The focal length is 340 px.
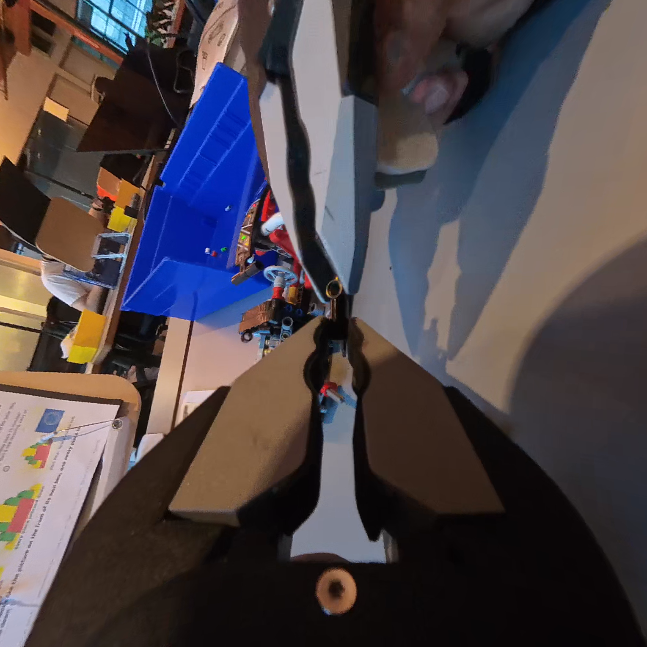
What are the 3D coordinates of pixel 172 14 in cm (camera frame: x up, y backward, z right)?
(233.7, -291.1, -112.7)

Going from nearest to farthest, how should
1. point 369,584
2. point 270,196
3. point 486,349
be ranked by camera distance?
point 369,584, point 486,349, point 270,196

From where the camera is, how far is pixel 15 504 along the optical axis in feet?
1.327

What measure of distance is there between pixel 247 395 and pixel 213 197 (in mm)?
542

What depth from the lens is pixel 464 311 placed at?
0.559 ft

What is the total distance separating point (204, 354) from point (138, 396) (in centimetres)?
11.3

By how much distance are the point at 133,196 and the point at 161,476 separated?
8.178 feet

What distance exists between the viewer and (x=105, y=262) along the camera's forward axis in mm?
1911

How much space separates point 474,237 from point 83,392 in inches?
20.79

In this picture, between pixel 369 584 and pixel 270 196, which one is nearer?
pixel 369 584

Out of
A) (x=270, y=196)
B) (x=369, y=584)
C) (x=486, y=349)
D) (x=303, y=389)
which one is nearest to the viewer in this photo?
(x=369, y=584)

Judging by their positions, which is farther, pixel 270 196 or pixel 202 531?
pixel 270 196

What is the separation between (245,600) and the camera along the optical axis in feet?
0.151

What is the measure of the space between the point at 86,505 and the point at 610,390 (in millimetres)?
527

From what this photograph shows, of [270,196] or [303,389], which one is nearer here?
[303,389]

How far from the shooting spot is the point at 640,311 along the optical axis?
0.113 meters

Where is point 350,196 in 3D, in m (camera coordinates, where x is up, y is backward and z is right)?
(0.044, -0.126, 0.011)

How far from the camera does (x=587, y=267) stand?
0.132 meters

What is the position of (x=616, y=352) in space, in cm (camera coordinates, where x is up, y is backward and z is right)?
(-1.1, -11.5, 10.5)

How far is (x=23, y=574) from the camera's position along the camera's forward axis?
37.1 cm

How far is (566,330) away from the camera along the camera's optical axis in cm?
13.0

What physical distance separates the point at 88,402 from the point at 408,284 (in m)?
0.473

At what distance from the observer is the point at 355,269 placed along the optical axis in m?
0.135
